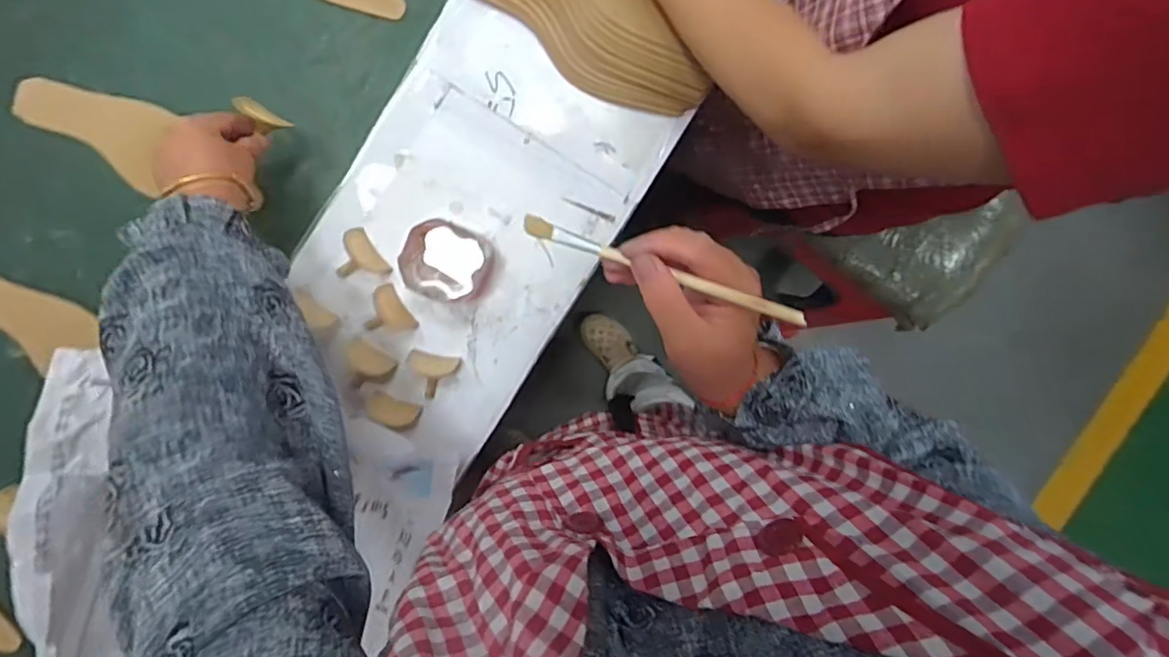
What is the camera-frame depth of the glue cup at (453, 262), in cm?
53.7
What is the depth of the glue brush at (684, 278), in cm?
33.4
